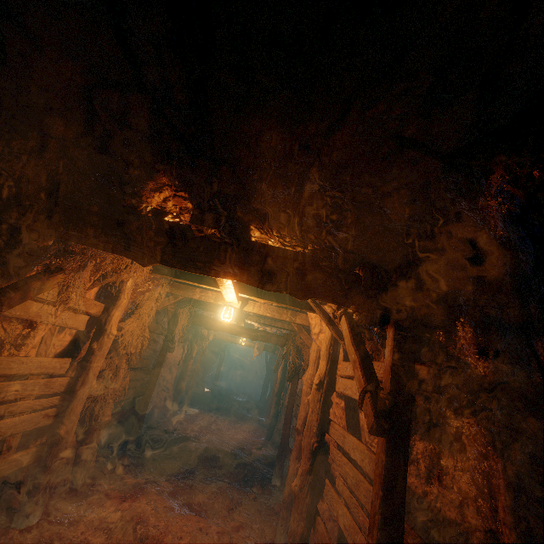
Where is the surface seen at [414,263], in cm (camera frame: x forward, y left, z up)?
(279, -146, 8)

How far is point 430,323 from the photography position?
2453mm

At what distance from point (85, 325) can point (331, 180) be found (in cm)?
470

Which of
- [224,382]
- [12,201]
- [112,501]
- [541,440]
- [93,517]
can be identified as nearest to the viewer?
[541,440]

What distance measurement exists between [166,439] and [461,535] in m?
8.84

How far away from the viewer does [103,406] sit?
546cm

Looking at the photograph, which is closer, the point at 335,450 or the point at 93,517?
the point at 335,450

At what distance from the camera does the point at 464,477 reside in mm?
2348

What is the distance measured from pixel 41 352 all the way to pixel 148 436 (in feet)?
21.2

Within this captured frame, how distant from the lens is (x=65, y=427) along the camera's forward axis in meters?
4.39

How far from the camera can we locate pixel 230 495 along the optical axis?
20.1 feet

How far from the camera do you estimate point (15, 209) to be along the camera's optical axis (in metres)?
2.46

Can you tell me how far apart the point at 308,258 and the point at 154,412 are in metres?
10.5

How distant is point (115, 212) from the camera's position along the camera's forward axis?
126 inches

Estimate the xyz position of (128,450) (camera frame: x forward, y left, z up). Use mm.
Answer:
(7504, 3951, -4936)

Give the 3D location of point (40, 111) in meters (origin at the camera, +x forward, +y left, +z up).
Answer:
(2.25, 1.91, 1.32)

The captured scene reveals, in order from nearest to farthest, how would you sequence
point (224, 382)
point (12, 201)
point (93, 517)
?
point (12, 201), point (93, 517), point (224, 382)

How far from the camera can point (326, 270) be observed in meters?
2.45

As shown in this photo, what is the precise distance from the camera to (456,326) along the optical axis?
2.58 metres

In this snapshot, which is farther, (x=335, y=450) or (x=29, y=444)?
(x=29, y=444)

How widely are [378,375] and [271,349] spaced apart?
39.4ft

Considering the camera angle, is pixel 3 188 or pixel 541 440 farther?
pixel 3 188

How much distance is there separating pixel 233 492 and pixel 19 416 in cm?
475
